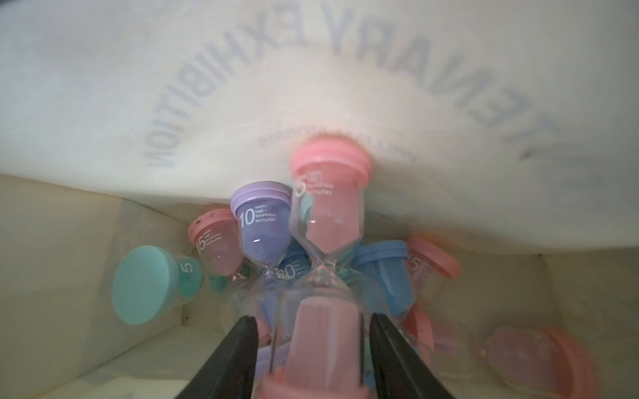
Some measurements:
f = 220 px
Q: I want to know how far the point at (95, 106) is from the camera. In m, please.
A: 0.067 m
Q: I want to know how far the point at (520, 313) is from the camera. In m, please.
A: 0.169 m
Q: I want to know how far the point at (52, 301) is from the camera. In m, please.
A: 0.130 m
Q: I want to know how far the point at (181, 148) is from the camera. In m, please.
A: 0.091 m
Q: I want to know how far the point at (142, 252) is from the camera. In m, please.
A: 0.144 m
